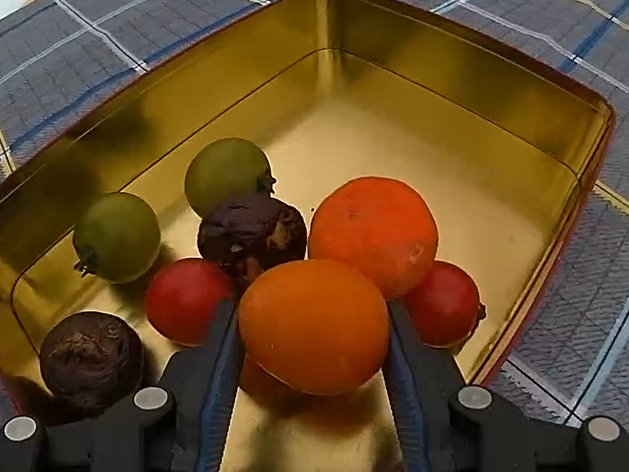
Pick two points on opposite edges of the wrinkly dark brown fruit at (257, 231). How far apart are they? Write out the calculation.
Real size ~ 3.5 cm
Edge pixels: (208, 259), (297, 210)
Apparent size = sqrt((297 - 208)**2 + (259 - 210)**2) = 102 px
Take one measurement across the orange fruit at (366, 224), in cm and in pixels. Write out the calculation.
Real size ~ 3.7 cm
Edge pixels: (323, 201), (433, 261)
Apparent size = sqrt((433 - 323)**2 + (261 - 201)**2) = 125 px
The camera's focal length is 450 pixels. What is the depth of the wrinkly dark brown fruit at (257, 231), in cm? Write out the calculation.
Distance = focal length * real size / apparent size = 450 * 3.5 / 102 = 15.4 cm
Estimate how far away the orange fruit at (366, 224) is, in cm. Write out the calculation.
Distance = focal length * real size / apparent size = 450 * 3.7 / 125 = 13.3 cm
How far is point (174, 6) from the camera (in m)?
0.328
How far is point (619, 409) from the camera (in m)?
0.127
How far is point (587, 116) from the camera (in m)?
0.170
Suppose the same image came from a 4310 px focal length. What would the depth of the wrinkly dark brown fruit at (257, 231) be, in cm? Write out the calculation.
Distance = focal length * real size / apparent size = 4310 * 3.5 / 102 = 147.9 cm
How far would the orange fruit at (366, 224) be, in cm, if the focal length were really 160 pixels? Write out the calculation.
Distance = focal length * real size / apparent size = 160 * 3.7 / 125 = 4.7 cm
